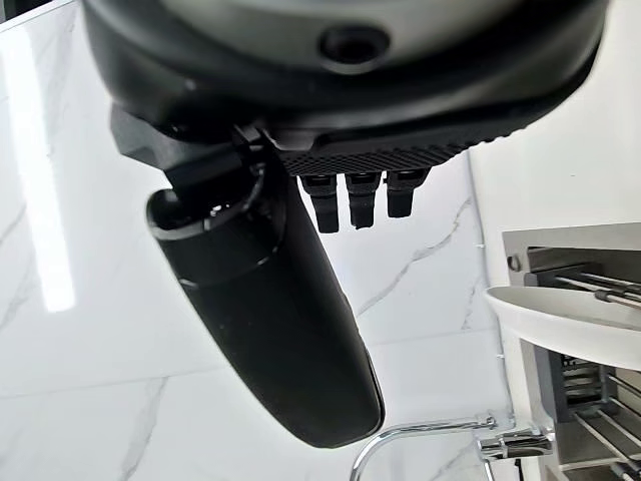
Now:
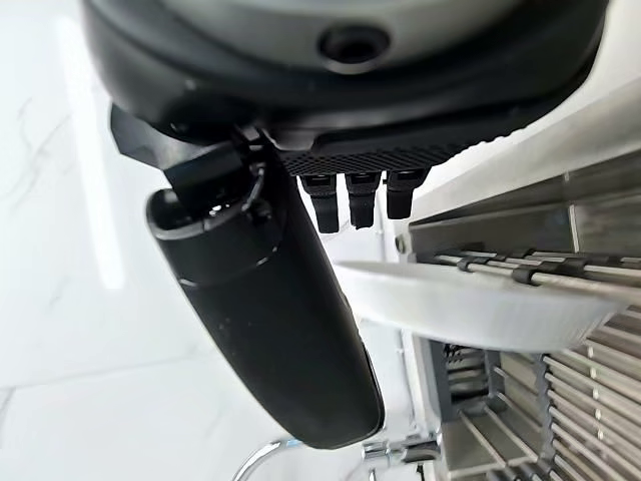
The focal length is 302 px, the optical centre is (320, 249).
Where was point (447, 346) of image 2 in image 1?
[562, 356]
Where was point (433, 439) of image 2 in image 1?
[543, 436]
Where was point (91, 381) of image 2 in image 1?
[229, 375]
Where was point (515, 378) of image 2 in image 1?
[631, 386]
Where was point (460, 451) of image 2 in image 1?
[572, 447]
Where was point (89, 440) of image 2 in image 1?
[228, 424]
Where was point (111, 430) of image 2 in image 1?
[246, 416]
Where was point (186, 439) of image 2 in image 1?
hidden
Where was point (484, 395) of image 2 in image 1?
[597, 400]
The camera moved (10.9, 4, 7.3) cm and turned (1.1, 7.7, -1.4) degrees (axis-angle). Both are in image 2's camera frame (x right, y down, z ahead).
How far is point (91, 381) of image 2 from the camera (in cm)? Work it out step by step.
In image 1: (229, 375)
Lens distortion: small
Without the rotation = (229, 375) rotated by (-1.1, -7.7, 1.4) degrees = (178, 386)
Parallax in x = 178 - 91 = 87 px
Pixels from centre = 178 - 320 = -142 px
Depth = (focal length * move right - pixels from centre * move ahead) / parallax = (302 * 10.9 - (-142) * 7.3) / 87 = (3291.8 - (-1036.6)) / 87 = 4328.4 / 87 = 49.8 cm
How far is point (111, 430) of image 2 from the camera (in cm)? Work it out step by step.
In image 1: (246, 416)
Lens distortion: small
Without the rotation = (246, 416) rotated by (-1.1, -7.7, 1.4) degrees = (196, 429)
Parallax in x = 196 - 111 = 85 px
Pixels from centre = 196 - 320 = -124 px
Depth = (focal length * move right - pixels from centre * move ahead) / parallax = (302 * 10.9 - (-124) * 7.3) / 85 = (3291.8 - (-905.2)) / 85 = 4197 / 85 = 49.4 cm
